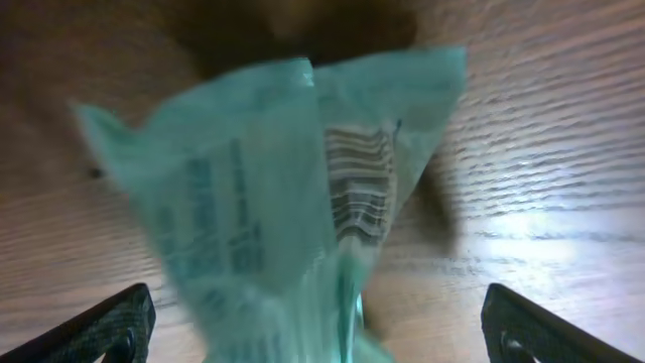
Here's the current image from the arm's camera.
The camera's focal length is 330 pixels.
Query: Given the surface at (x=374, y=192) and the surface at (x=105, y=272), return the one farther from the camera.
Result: The surface at (x=105, y=272).
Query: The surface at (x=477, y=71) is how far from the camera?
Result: 83 mm.
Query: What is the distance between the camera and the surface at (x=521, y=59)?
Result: 81 mm.
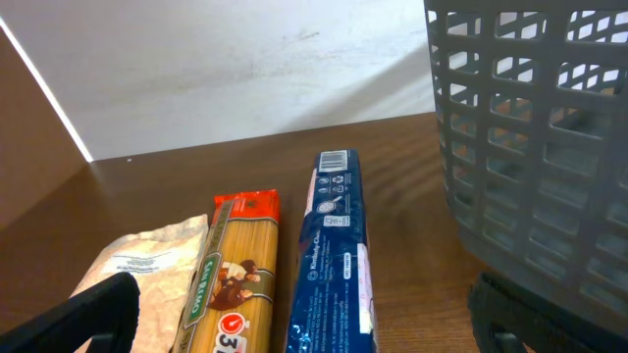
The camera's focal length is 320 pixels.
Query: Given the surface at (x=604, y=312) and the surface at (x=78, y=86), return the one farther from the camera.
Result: The surface at (x=78, y=86).
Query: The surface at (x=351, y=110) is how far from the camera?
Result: 607 mm.
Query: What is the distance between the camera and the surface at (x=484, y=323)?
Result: 83 mm.
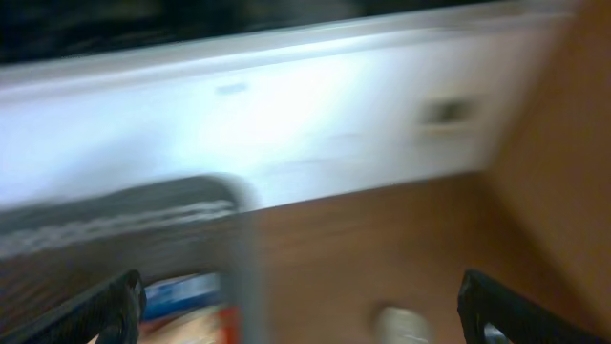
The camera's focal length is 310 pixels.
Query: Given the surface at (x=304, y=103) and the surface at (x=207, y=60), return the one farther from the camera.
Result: The surface at (x=304, y=103).
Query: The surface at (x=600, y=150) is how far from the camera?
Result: 515 mm.
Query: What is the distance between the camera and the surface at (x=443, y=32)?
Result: 495 mm.
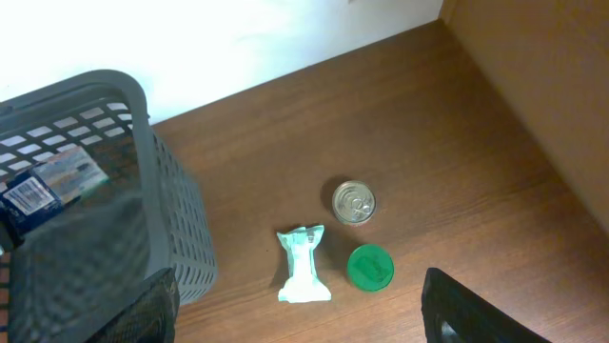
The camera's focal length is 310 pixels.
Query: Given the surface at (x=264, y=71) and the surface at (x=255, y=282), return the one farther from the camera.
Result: The surface at (x=264, y=71).
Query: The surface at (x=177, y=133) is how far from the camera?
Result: 660 mm.
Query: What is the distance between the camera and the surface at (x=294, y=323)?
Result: 498 mm.
